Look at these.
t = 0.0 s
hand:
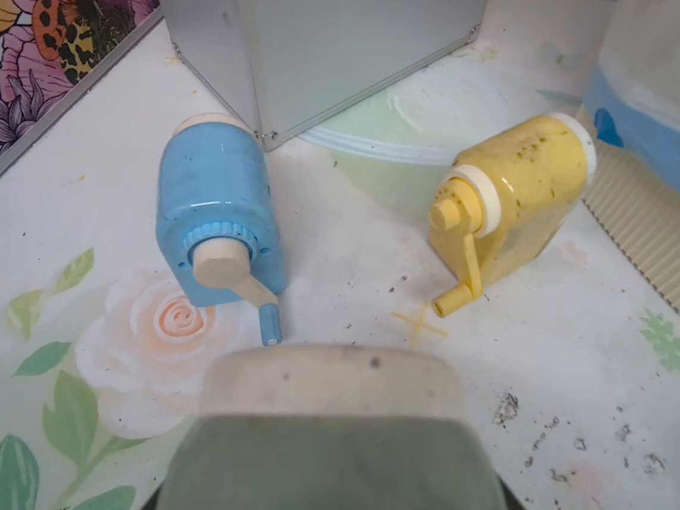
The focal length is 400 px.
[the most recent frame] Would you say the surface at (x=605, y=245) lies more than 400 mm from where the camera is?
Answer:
No
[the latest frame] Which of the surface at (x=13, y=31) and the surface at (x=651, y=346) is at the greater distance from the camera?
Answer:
The surface at (x=13, y=31) sits farther back.
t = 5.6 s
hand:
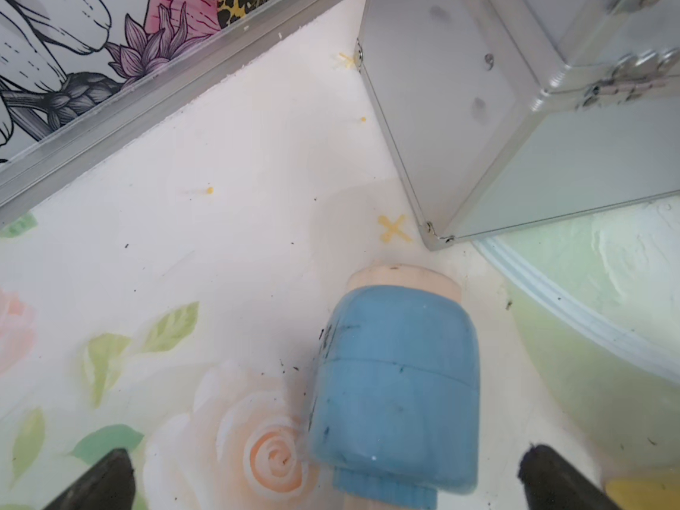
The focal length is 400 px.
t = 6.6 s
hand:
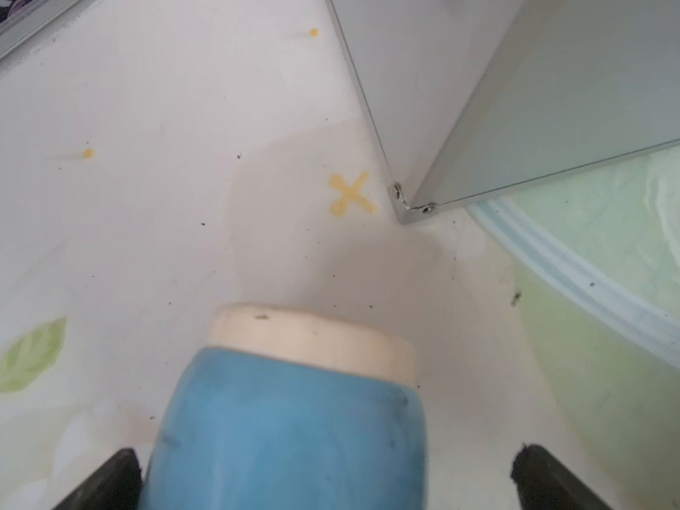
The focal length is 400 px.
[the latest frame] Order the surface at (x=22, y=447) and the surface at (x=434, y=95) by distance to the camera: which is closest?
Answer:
The surface at (x=434, y=95) is nearer.
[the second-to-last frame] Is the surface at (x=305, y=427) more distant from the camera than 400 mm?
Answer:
No
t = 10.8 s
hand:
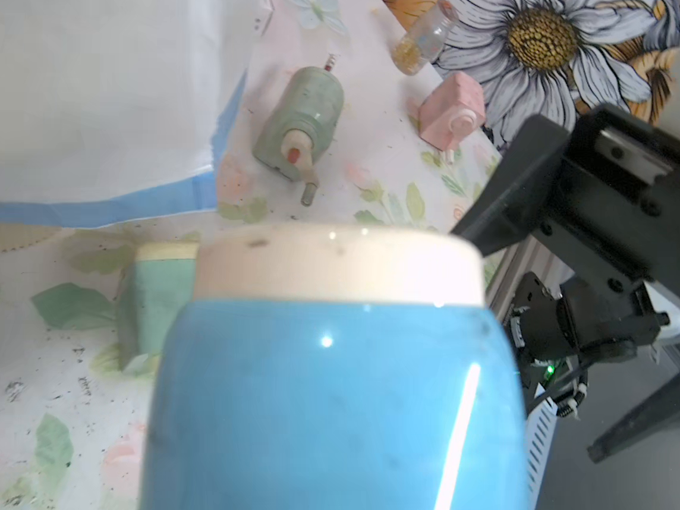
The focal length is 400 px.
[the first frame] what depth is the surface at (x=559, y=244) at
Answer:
It's 273 mm away.
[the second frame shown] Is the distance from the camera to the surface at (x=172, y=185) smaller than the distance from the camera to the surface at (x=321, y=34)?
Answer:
Yes
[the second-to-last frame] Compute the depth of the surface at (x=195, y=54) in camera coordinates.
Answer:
It's about 189 mm away.
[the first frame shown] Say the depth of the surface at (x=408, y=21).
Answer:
Around 321 mm.
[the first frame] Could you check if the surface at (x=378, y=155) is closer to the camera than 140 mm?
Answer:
No
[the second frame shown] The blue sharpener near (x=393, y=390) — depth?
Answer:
Depth: 125 mm.
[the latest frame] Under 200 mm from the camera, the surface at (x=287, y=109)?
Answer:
No
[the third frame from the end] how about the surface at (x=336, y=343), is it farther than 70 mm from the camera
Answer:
Yes
